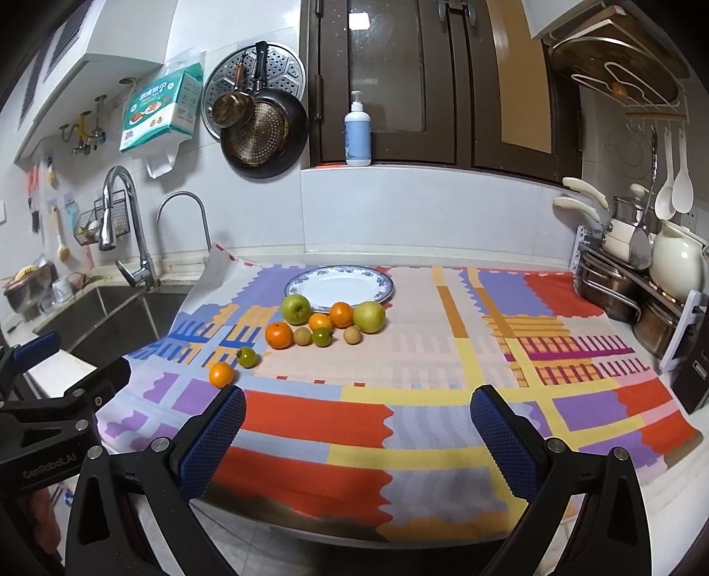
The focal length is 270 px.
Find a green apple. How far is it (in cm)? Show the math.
Pixel: (296, 306)
Endpoints: (282, 316), (309, 303)
Size in the image = √((309 − 282)² + (316 − 303)²) = 30 px
True size ≈ 4.8 cm
Distance from the camera = focal length × true size / size in the image = 270 × 4.8 / 30 = 43.2 cm
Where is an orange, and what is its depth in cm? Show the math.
Pixel: (279, 335)
Endpoints: (278, 322), (278, 349)
Size in the image = 349 − 322 = 27 px
True size ≈ 3.9 cm
Distance from the camera = focal length × true size / size in the image = 270 × 3.9 / 27 = 39.0 cm
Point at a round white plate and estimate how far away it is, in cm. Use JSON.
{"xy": [353, 285], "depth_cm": 57.5}
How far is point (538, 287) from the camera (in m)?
0.56
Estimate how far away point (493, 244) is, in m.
0.60
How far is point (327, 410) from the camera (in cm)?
28.8
